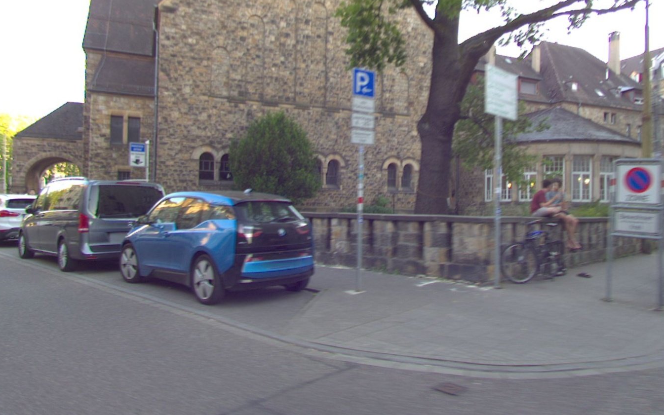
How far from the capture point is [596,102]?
35.6m

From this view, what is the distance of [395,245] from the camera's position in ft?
30.7

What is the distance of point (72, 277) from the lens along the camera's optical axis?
9.51m

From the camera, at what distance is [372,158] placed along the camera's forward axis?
28.3 m

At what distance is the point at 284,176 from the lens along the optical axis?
930 inches

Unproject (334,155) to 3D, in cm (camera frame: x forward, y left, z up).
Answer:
(2738, -15, 285)

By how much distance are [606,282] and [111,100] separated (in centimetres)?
2443

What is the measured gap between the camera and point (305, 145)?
80.5 ft

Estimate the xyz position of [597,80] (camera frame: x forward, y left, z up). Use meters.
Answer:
(39.13, -21.84, 10.15)

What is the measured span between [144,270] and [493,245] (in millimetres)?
5827

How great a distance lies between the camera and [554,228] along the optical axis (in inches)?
355

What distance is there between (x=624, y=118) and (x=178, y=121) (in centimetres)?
3262

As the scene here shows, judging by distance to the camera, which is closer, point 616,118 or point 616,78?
point 616,118

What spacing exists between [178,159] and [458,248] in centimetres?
1922

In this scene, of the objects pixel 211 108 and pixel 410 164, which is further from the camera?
pixel 410 164

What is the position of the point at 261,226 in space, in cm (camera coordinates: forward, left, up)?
(685, 96, -25)

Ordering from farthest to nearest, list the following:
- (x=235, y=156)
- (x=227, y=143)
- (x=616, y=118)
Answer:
(x=616, y=118) > (x=227, y=143) > (x=235, y=156)

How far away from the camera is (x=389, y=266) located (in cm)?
934

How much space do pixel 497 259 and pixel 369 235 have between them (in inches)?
102

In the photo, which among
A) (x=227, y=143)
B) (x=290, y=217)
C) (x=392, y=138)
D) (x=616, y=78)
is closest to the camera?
(x=290, y=217)

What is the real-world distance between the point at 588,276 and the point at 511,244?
2290mm

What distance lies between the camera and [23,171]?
145ft

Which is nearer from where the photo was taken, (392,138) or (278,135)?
(278,135)
